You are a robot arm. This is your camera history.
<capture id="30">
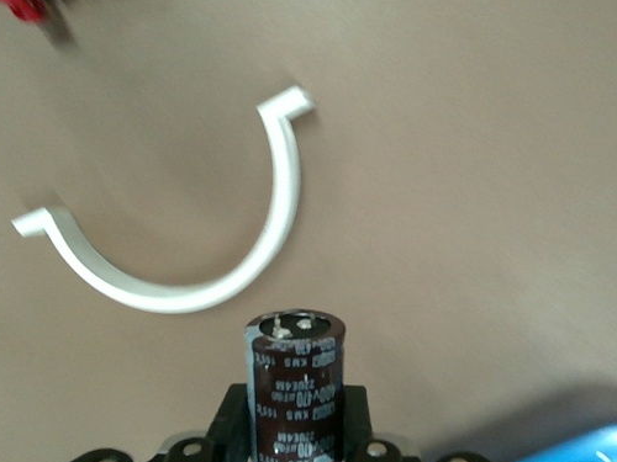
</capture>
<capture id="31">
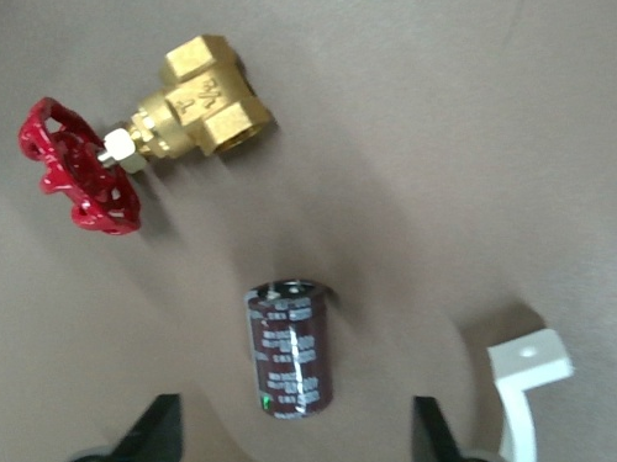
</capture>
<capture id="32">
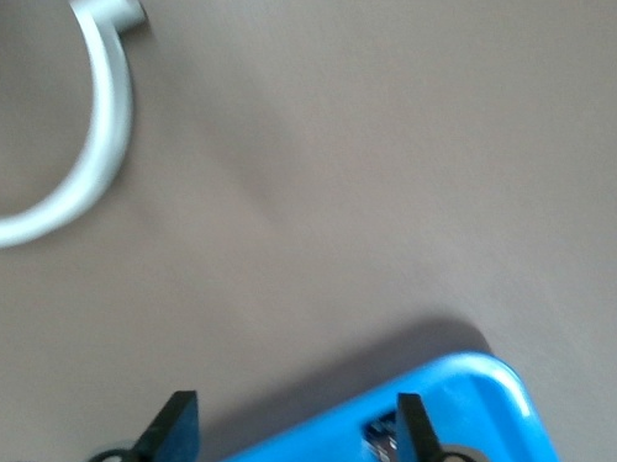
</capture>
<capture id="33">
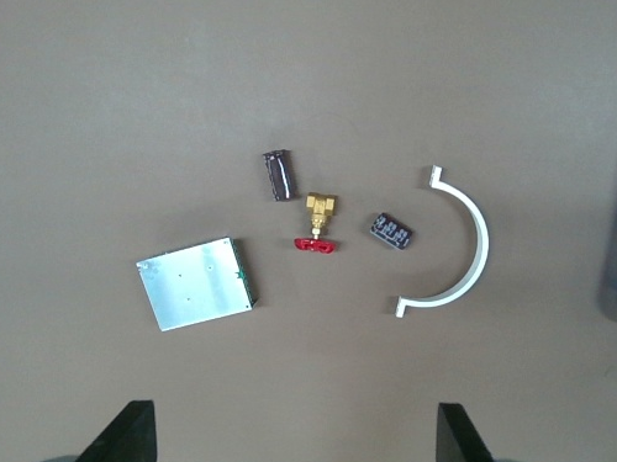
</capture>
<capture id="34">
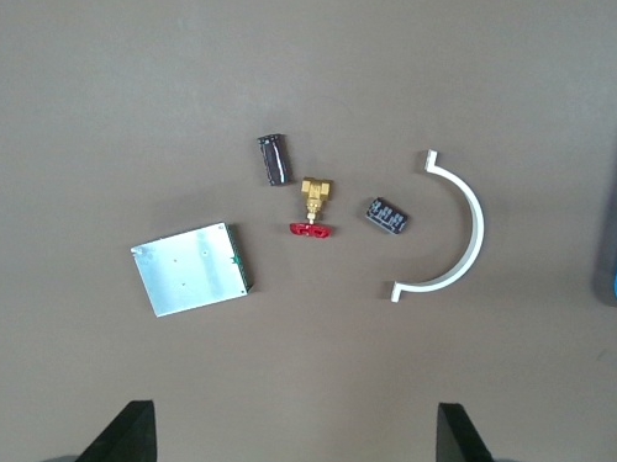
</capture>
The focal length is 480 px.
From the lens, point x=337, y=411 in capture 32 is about 27cm away.
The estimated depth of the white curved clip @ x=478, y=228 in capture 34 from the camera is 59cm.
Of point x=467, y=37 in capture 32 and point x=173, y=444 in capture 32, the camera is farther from point x=467, y=37 in capture 32.
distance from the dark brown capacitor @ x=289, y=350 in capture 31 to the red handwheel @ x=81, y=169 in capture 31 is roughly 9cm
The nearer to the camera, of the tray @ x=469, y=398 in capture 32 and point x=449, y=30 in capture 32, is point x=449, y=30 in capture 32.
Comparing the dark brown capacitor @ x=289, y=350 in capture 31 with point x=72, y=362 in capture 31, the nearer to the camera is the dark brown capacitor @ x=289, y=350 in capture 31.
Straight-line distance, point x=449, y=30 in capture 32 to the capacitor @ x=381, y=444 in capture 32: 25cm.
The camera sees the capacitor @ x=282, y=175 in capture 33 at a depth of 60cm.
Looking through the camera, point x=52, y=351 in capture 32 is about 30cm away.
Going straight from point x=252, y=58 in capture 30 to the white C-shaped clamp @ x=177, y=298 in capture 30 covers 15cm.
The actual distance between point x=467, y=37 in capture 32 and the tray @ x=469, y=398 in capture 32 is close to 22cm.
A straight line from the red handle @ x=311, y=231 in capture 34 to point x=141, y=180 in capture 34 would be 24cm long.
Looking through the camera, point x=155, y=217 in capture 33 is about 65cm away.
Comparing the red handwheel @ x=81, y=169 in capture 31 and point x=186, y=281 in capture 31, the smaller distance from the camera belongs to the red handwheel @ x=81, y=169 in capture 31.
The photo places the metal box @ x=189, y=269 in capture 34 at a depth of 62cm.
